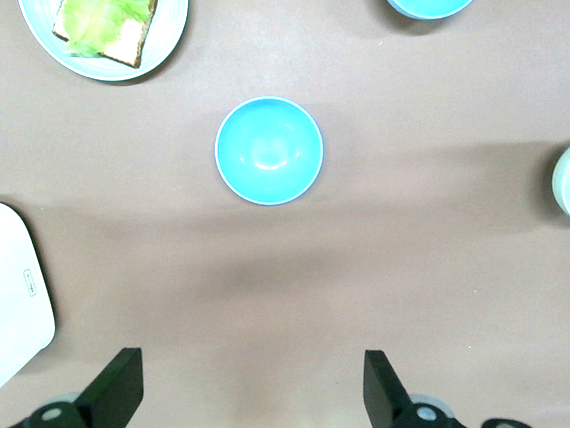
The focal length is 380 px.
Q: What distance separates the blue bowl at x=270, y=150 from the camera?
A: The camera is 50.4 centimeters from the blue bowl at x=270, y=150.
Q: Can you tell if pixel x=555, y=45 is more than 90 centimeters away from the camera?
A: no
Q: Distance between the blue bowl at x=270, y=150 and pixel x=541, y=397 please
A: 62.3 centimeters
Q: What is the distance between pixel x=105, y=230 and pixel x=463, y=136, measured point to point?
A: About 52.8 centimeters.
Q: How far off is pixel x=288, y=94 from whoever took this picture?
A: About 50.6 centimeters from the camera.
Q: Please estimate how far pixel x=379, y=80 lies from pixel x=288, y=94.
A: Straight line: 12.5 centimeters.
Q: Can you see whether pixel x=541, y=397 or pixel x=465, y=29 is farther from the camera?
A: My answer is pixel x=541, y=397.
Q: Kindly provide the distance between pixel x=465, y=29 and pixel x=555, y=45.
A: They're about 12.7 centimeters apart.
